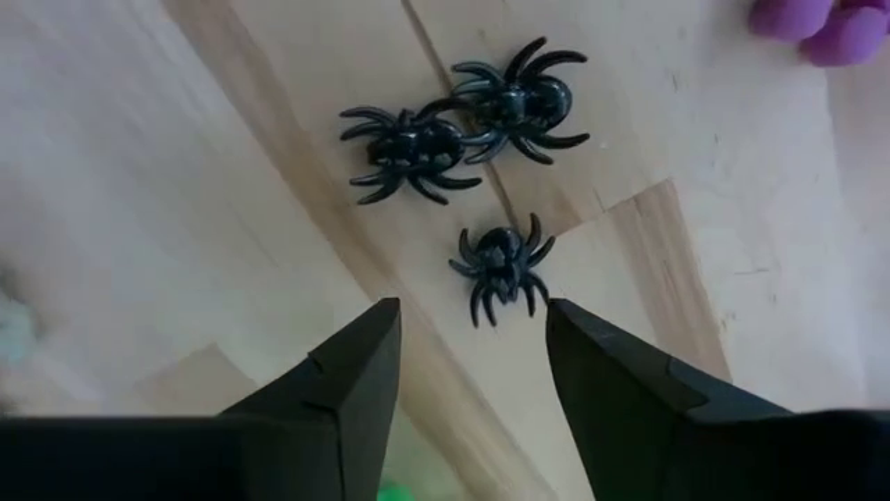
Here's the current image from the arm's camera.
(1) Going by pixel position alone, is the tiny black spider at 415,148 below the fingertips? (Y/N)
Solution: N.
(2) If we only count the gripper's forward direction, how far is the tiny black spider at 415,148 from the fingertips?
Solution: 0.5 inches forward.
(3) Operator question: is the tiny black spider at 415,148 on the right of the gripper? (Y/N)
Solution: N
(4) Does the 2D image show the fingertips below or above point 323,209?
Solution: Below.
